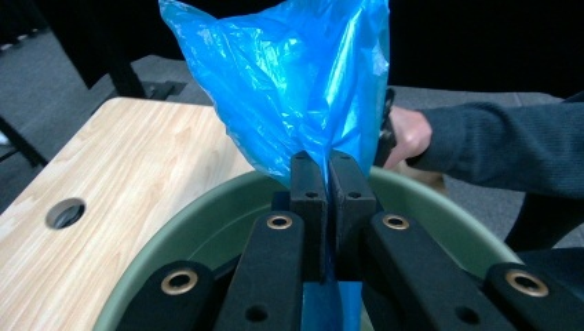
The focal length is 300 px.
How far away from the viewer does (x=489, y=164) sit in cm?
33.2

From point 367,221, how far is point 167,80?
68.83 inches

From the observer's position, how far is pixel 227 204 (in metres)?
0.19

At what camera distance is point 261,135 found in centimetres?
14.0

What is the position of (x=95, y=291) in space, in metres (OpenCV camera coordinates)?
(-0.224, 0.143, 0.338)

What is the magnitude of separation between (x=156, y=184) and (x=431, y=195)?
1.246 ft

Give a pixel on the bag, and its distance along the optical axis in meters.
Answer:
(303, 83), 0.143 meters

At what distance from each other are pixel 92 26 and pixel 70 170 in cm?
103.0

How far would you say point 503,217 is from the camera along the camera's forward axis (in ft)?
3.47

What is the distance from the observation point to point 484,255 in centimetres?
16.6

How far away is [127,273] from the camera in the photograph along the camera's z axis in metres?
0.15

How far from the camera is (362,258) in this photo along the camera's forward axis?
8.1cm

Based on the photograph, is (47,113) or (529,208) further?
(47,113)

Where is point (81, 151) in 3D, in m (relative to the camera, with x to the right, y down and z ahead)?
(-0.340, -0.024, 0.480)

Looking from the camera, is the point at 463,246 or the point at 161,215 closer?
the point at 463,246

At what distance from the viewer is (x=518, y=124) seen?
1.029 feet

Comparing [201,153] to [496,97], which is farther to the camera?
[496,97]

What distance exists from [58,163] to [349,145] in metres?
0.51
